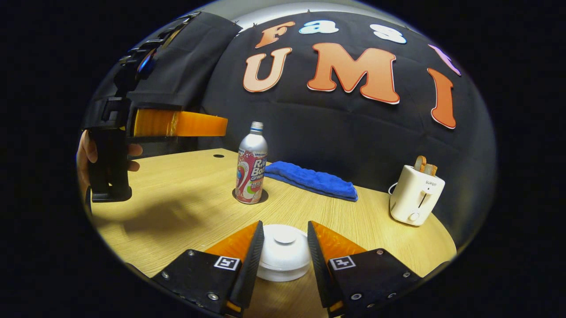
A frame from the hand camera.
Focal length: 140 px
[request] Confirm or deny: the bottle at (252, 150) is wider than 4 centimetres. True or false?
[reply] True.
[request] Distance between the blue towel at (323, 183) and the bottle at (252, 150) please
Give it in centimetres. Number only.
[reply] 29.4
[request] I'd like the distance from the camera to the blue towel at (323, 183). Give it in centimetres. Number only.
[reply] 46.1
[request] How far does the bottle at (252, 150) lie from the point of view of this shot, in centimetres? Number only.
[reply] 27.0
